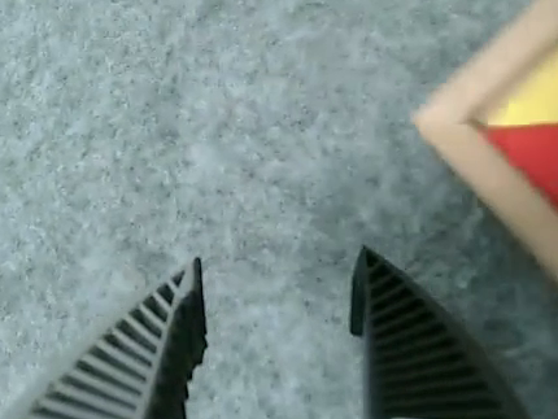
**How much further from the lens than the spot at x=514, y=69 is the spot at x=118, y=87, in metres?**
approximately 0.065 m

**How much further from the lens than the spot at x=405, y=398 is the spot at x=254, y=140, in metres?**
approximately 0.095 m

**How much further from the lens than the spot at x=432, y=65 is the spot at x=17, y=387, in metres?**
approximately 0.043 m

